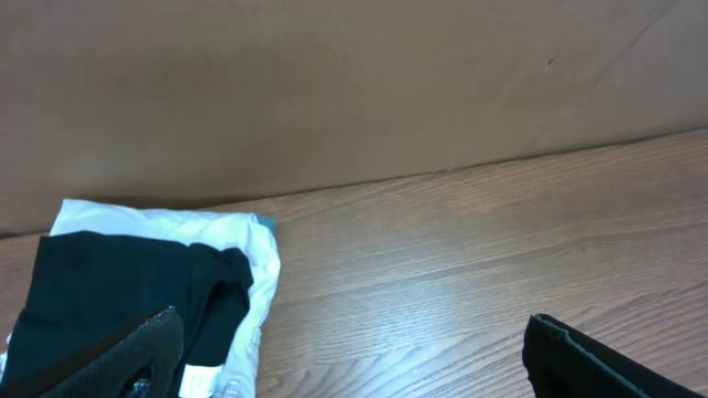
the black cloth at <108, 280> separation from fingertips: 33.8 cm.
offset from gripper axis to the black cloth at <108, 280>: Left 23.3 cm, down 14.4 cm.
